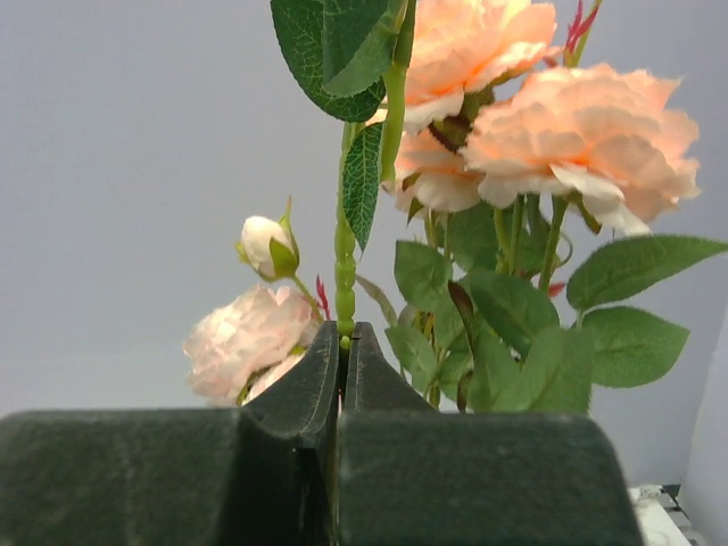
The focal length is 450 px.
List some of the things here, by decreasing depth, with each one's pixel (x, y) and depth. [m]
- peach artificial flower: [425, 171], 0.217 m
- peach artificial flower: [258, 331], 0.211 m
- peach artificial flower: [461, 47], 0.175 m
- peach artificial flower: [606, 135], 0.139 m

